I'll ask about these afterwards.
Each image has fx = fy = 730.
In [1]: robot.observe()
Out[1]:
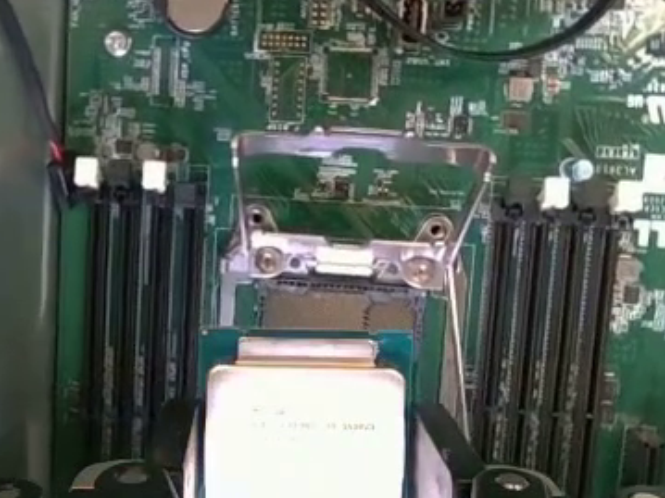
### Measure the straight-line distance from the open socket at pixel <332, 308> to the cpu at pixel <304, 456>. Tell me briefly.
About 8.6 centimetres apart.

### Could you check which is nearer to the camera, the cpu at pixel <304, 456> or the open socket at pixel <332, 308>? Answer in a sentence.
I'd say the cpu.

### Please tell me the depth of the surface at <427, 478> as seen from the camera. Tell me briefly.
Maybe 13.7 centimetres.

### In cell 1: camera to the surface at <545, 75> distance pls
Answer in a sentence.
The camera is 22.4 centimetres from the surface at <545, 75>.

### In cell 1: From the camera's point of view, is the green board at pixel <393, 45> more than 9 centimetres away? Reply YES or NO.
YES

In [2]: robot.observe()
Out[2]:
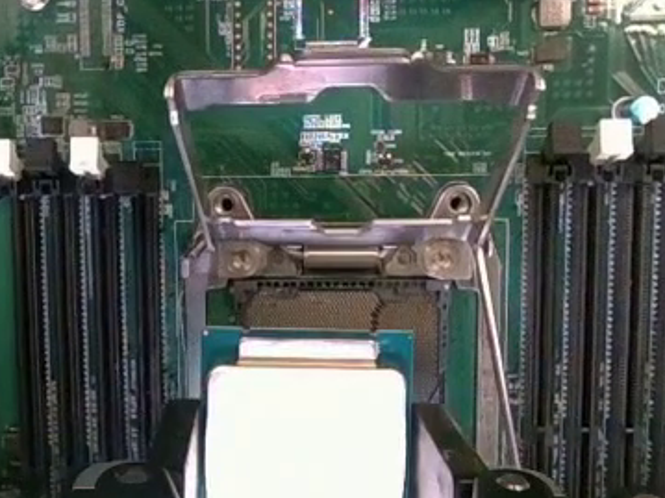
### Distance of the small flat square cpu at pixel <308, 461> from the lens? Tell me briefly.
14.4 centimetres.

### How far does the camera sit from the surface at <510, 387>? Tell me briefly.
Depth: 18.2 centimetres.

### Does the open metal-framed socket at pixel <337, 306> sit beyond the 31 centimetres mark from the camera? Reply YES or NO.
NO

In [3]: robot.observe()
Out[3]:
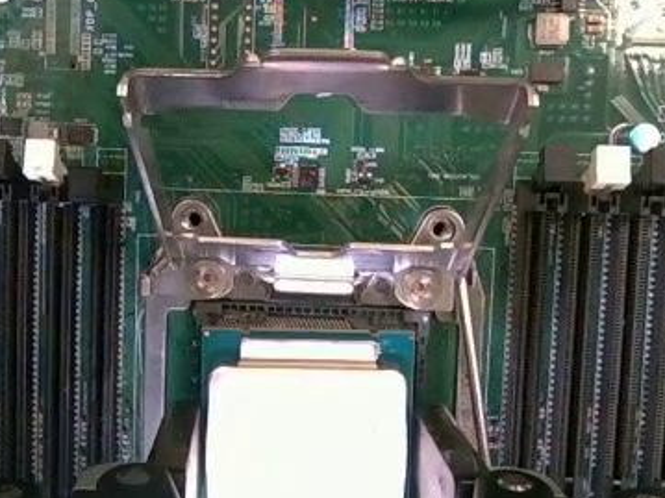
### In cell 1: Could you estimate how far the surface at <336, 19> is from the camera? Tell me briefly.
Maybe 22.1 centimetres.

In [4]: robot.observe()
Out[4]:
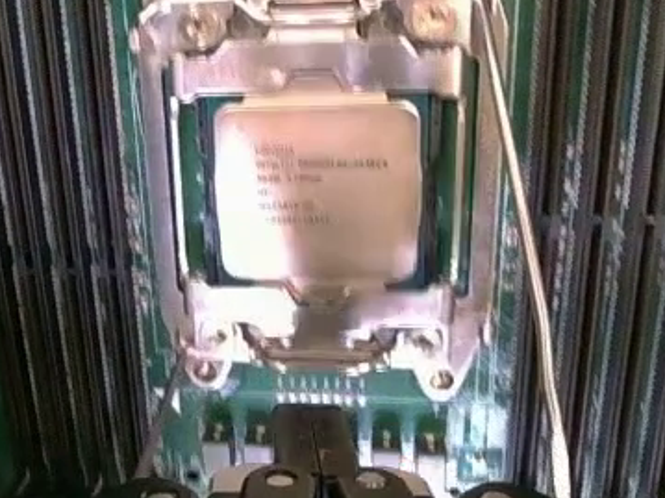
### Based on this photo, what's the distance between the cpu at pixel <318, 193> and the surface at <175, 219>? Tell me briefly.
Roughly 3.4 centimetres in a straight line.

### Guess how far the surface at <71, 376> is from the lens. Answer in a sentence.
I'd say 17.8 centimetres.

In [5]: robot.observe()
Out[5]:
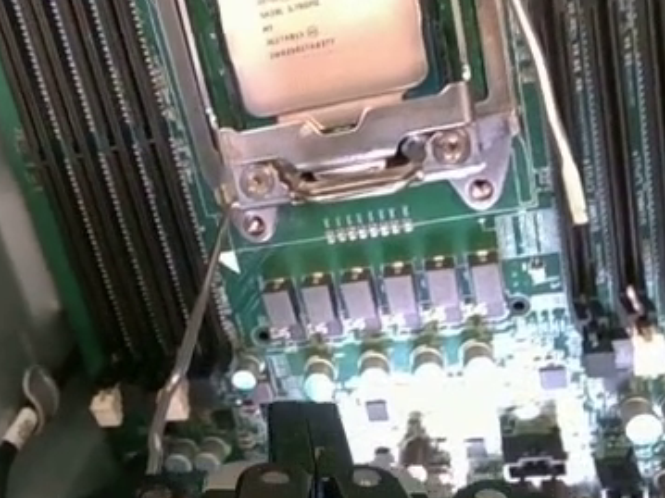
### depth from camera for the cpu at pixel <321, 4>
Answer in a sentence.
The cpu at pixel <321, 4> sits about 15.6 centimetres away.

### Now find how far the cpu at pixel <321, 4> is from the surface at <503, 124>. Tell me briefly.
Estimated: 4.9 centimetres.

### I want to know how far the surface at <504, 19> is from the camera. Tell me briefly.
Roughly 15.8 centimetres from the viewpoint.

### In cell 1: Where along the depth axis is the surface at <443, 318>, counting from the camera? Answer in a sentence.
It's 23.0 centimetres away.

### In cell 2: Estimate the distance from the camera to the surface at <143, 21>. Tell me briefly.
Depth: 17.1 centimetres.

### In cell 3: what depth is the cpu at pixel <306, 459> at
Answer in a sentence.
It's 15.0 centimetres away.

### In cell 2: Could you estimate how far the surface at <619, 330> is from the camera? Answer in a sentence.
It's roughly 18.0 centimetres from the lens.

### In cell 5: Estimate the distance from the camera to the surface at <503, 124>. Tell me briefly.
Depth: 16.7 centimetres.

